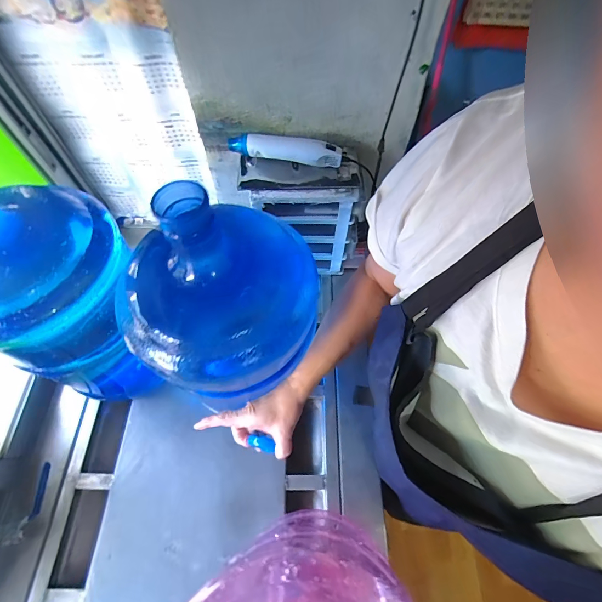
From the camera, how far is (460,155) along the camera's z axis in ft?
0.74

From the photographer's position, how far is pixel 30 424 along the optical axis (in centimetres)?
64.3

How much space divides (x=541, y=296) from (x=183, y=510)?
65.7 cm

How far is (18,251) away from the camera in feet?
1.30

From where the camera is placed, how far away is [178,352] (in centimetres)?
35.2

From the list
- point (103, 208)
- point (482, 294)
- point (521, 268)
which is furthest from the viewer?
point (103, 208)

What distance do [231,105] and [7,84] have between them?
39.4 centimetres

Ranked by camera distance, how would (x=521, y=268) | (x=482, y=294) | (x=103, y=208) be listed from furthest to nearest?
(x=103, y=208) > (x=482, y=294) > (x=521, y=268)

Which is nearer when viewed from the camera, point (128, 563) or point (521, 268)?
point (521, 268)

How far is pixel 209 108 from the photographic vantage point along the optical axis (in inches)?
23.96

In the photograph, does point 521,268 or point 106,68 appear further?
point 106,68

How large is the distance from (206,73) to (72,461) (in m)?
0.76

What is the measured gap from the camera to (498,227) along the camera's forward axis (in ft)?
0.66

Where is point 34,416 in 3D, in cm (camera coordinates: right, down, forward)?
(-52.7, 22.9, 64.7)

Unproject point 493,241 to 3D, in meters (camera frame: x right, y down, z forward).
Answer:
(0.121, -0.037, 0.206)

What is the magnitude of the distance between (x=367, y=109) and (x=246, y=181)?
0.27 m

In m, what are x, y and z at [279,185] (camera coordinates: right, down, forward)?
(-0.041, -0.225, 0.636)

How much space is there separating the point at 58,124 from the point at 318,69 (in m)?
0.54

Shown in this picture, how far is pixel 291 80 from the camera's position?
57.6 cm

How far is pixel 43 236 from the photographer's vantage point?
1.341 ft

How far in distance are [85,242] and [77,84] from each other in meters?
0.42

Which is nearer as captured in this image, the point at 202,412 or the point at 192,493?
the point at 192,493

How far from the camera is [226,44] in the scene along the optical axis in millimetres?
475
